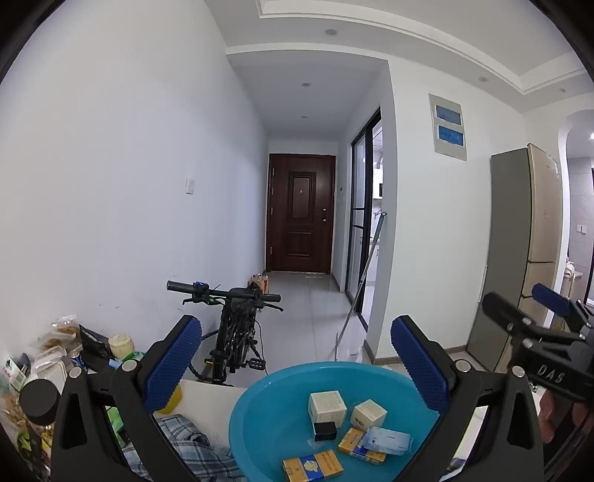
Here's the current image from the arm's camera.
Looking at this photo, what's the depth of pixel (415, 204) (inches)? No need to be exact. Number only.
55
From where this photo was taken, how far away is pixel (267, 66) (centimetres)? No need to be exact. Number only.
149
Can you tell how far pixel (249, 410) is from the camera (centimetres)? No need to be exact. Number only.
29
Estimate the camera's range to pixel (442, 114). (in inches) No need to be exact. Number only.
49
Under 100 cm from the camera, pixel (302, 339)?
No.
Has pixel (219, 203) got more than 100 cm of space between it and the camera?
Yes.
